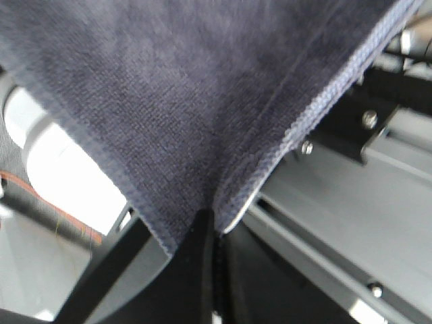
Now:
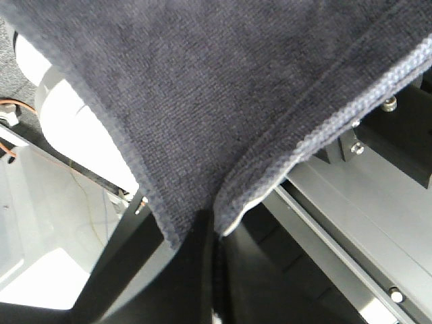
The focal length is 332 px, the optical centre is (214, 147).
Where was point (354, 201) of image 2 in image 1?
[322, 204]
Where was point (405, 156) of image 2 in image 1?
[345, 141]
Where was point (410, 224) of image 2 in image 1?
[373, 215]
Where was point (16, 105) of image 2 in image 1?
[2, 176]
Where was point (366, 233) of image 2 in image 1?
[337, 232]
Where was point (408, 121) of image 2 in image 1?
[342, 113]
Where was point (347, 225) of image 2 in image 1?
[320, 227]
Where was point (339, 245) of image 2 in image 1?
[317, 251]
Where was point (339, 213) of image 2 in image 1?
[311, 218]
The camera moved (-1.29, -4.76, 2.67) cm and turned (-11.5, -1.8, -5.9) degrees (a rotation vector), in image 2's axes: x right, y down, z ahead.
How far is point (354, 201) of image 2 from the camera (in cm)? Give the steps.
Match in image 1: (322, 204)
Lens distortion: small
Without the rotation = (322, 204) rotated by (11.5, 1.8, 5.9) degrees = (329, 148)
Disparity in y = 148 - 201 = -53 px
Pixels from centre = 148 - 147 = 1 px
Depth = (focal length · move down - pixels from centre · move ahead) / disparity = (332 · (-4.76) - 1 · 2.67) / (-53) = (-1580.32 - 2.67) / (-53) = -1582.99 / (-53) = 29.9 cm
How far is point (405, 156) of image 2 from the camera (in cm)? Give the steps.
Match in image 1: (345, 141)
Lens distortion: small
Without the rotation = (345, 141) rotated by (11.5, 1.8, 5.9) degrees = (363, 87)
Disparity in y = 87 - 156 = -69 px
Pixels from centre = 87 - 147 = -60 px
Depth = (focal length · move down - pixels from centre · move ahead) / disparity = (332 · (-4.76) - (-60) · 2.67) / (-69) = (-1580.32 - (-160.2)) / (-69) = -1420.12 / (-69) = 20.6 cm
